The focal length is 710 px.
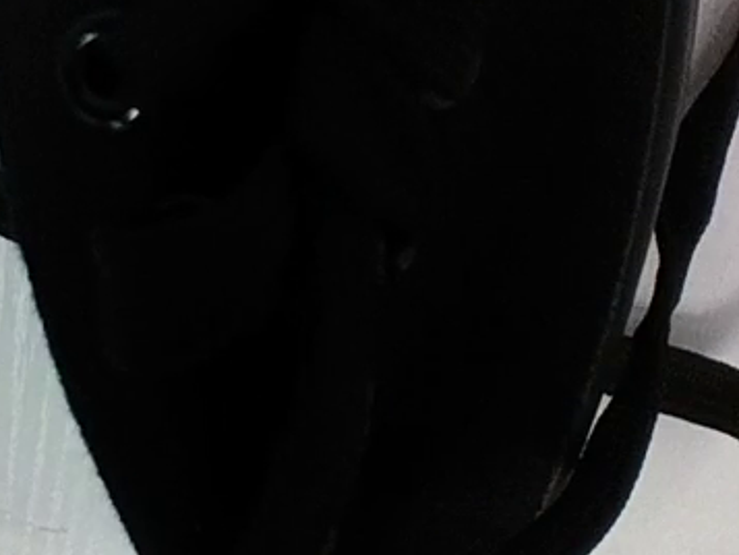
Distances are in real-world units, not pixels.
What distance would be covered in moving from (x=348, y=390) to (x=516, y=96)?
34mm

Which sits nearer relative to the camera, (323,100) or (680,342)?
(323,100)

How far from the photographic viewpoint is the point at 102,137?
6.1cm

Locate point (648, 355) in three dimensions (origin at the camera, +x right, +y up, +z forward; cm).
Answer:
(4.4, -1.2, 10.6)

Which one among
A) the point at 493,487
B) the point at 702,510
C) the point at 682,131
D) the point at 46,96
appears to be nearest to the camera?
the point at 46,96

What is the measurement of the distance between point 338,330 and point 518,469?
0.087 feet

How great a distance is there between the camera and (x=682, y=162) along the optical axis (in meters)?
0.105

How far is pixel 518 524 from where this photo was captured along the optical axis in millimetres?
81

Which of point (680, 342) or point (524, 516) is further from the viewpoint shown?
point (680, 342)

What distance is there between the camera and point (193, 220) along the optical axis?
65 millimetres

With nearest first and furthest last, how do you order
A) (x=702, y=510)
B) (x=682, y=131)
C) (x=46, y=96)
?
(x=46, y=96) < (x=682, y=131) < (x=702, y=510)

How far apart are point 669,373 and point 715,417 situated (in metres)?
0.015

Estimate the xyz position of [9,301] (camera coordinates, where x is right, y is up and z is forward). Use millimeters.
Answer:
(-61, -5, 110)

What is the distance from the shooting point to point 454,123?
65 mm

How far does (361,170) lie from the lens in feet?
0.223

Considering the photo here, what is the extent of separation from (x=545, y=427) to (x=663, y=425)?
0.184 ft

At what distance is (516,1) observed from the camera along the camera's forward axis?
61 mm

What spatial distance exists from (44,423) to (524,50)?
10.3cm

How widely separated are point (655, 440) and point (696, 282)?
0.097 ft

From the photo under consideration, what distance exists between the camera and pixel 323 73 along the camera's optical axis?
65mm

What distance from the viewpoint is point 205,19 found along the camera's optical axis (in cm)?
6.0

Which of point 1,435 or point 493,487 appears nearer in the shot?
point 493,487

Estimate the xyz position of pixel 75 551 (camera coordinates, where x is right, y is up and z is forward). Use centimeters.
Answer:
(-5.7, -5.6, 12.8)
